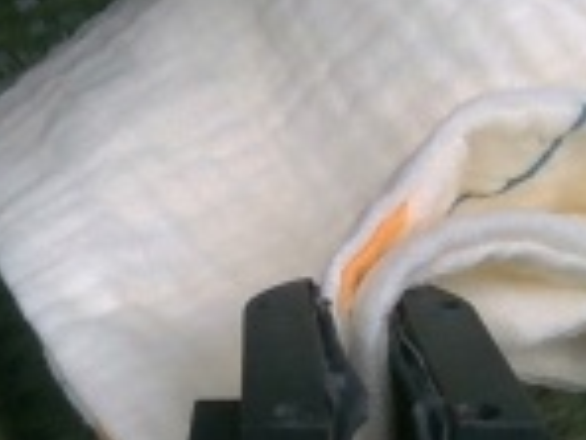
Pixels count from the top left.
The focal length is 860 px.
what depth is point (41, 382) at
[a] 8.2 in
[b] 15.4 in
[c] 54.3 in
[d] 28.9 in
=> a
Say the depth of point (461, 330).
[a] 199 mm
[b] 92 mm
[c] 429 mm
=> b
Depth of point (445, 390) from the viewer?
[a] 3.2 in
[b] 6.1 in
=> a
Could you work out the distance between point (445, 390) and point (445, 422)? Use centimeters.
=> 0.4 cm.
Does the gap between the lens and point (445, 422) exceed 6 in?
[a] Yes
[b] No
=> b
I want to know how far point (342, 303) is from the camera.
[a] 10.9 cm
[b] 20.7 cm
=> a
